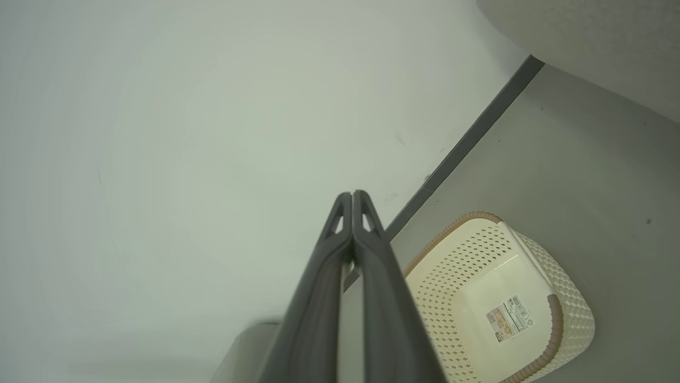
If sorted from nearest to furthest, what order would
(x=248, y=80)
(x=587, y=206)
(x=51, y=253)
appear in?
(x=587, y=206) < (x=248, y=80) < (x=51, y=253)

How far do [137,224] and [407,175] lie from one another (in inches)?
29.63

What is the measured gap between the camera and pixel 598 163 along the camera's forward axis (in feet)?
1.291

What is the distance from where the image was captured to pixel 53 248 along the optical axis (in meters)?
0.734

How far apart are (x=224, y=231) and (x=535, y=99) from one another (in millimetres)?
841

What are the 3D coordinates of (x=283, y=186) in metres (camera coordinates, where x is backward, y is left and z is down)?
(-0.674, 0.145, -0.010)

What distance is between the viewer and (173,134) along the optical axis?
549mm

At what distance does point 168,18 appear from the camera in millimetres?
409

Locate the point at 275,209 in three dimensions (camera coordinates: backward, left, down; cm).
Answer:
(-72.9, 17.8, 5.5)

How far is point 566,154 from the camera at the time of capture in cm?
44.0

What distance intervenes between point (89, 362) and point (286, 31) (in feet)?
4.836

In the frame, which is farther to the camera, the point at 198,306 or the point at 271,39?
the point at 198,306

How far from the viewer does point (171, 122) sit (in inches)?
20.82

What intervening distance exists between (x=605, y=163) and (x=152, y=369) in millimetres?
1716

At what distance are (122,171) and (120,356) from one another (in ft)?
3.177

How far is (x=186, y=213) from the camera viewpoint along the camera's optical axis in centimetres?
71.1

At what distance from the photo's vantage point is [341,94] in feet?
1.716

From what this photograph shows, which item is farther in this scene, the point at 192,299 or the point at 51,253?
the point at 192,299

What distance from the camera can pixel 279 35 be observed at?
0.442 metres

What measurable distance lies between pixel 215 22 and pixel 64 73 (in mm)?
297

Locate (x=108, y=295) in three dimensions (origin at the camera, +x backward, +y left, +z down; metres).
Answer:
(-0.951, 0.875, 0.397)

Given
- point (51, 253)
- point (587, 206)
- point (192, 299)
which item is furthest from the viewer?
point (192, 299)

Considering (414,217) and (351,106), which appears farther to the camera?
(414,217)
